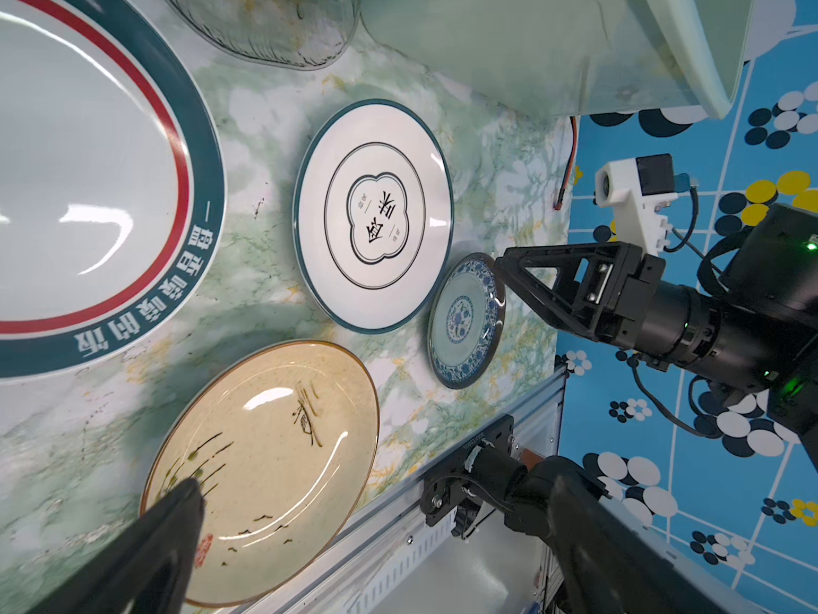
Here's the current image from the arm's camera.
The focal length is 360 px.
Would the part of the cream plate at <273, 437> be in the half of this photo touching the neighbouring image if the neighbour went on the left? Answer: Yes.
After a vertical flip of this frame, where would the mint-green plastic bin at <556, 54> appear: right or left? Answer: Right.
